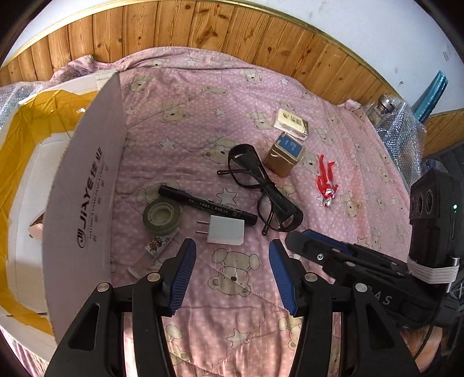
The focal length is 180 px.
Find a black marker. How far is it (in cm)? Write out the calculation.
Location: (207, 205)
Edge pixels: (158, 189), (256, 222)
Apparent span = √((256 - 158)² + (222 - 189)²) = 103 px
Real span ≈ 13.5 cm
Depth = focal length × real span / apparent span = 180 × 13.5 / 103 = 23.6 cm
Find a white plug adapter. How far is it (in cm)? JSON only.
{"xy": [226, 229], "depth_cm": 20.8}
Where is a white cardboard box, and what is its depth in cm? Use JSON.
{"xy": [86, 185], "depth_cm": 12.7}
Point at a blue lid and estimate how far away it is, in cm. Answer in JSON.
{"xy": [286, 153], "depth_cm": 25.2}
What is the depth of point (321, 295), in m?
0.06
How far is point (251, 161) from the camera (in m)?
0.26
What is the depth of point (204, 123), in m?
0.30
